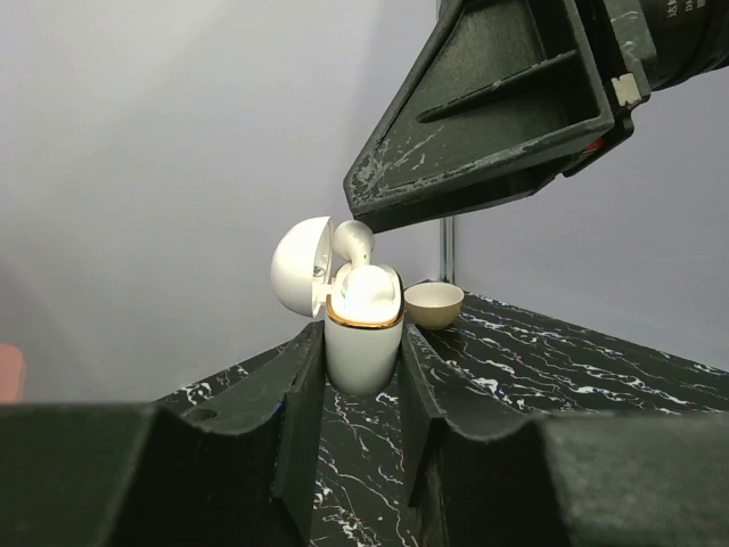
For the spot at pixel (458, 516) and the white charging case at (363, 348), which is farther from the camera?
The white charging case at (363, 348).

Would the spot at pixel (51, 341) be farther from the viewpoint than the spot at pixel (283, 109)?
No.

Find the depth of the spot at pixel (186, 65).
0.615m.

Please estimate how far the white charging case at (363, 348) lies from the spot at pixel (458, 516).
0.062m.

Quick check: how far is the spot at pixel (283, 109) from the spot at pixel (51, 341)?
0.482m.

